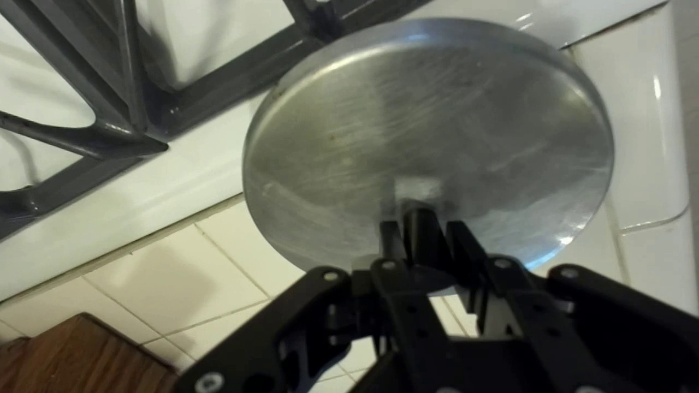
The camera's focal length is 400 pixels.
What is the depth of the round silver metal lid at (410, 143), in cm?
14.5
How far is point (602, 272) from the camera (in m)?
0.253
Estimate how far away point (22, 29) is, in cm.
19.0
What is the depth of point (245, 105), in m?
0.212
